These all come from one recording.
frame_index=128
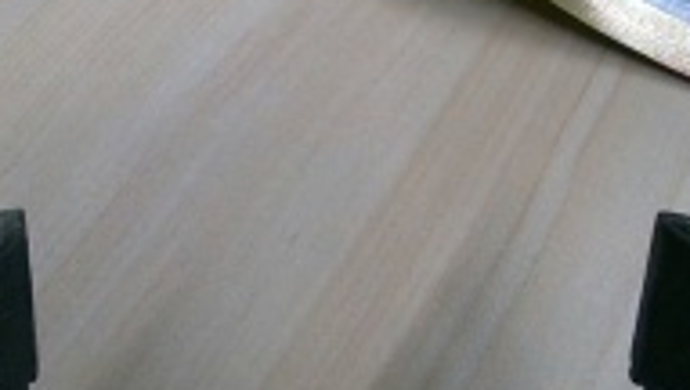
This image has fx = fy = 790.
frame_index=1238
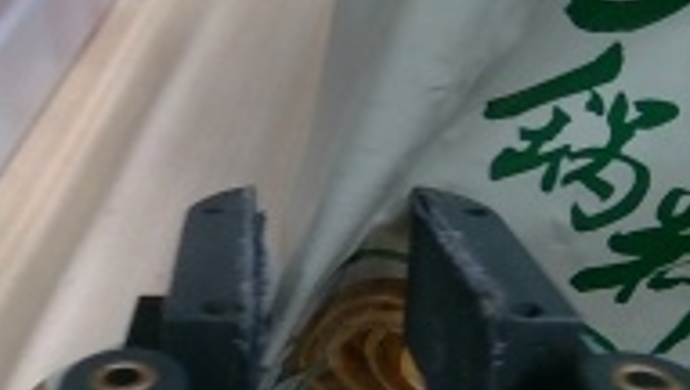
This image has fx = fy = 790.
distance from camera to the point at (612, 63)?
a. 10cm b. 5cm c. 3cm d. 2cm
a

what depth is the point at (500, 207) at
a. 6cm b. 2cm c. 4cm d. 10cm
d

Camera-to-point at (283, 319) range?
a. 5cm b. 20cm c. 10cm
c

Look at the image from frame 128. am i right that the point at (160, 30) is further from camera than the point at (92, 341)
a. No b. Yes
b

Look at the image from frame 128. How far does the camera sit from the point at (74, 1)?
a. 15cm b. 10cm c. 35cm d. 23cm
a

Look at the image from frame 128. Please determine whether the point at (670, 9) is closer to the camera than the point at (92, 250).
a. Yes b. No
b

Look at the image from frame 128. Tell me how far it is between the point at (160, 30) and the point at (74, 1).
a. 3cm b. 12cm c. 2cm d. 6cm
c

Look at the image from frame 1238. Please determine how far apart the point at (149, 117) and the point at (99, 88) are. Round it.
2cm

